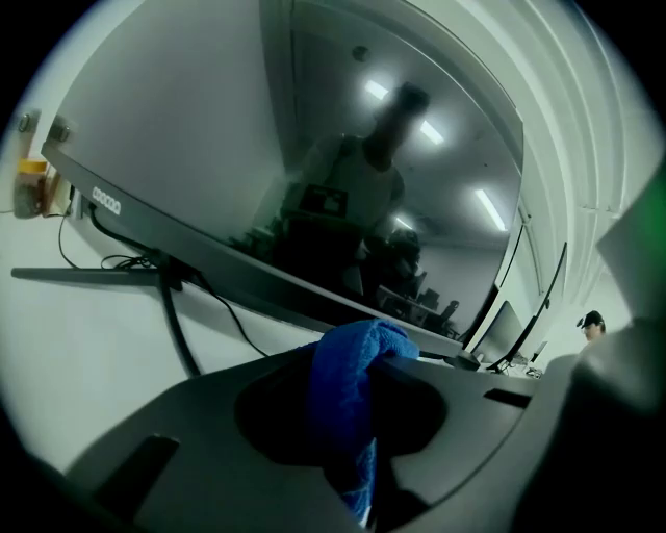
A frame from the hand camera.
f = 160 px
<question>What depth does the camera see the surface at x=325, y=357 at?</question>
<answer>63 millimeters.</answer>
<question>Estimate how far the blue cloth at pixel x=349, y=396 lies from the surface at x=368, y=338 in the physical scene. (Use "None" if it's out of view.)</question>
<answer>25 millimeters.</answer>
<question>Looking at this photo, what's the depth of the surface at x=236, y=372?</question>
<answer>46 millimeters.</answer>
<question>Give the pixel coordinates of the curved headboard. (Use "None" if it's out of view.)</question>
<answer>None</answer>
